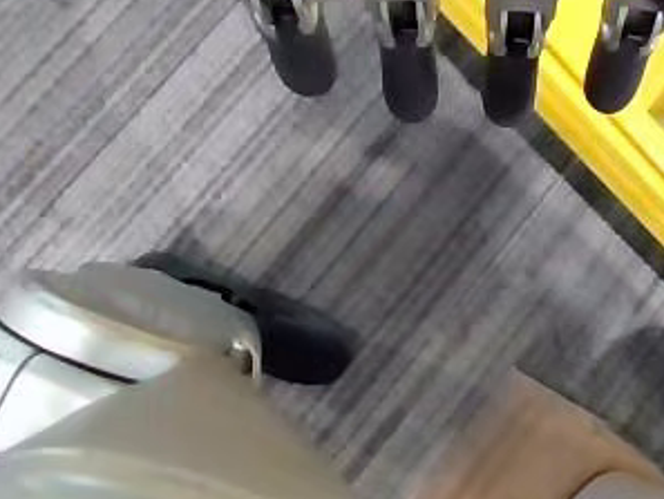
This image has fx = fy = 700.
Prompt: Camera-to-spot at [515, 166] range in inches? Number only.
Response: 24.0

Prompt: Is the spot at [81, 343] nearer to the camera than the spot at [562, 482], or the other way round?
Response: spot at [81, 343]

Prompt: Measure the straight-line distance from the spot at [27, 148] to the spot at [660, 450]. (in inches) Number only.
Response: 24.0

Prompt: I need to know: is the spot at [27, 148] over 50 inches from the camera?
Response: no

